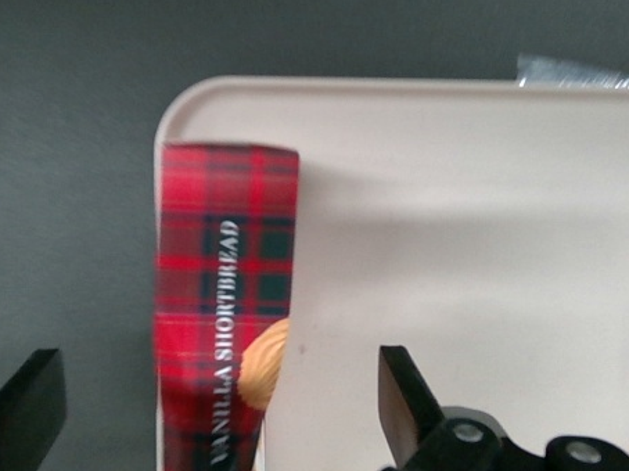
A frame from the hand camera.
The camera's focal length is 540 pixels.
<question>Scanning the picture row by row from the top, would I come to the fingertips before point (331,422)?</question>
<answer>yes</answer>
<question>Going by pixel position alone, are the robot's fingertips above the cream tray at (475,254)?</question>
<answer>no</answer>
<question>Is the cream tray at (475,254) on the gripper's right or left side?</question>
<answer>right</answer>
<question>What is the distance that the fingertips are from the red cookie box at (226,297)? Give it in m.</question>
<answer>approx. 0.022 meters</answer>
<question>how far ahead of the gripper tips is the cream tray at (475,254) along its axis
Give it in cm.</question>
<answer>approx. 10.7 centimeters</answer>
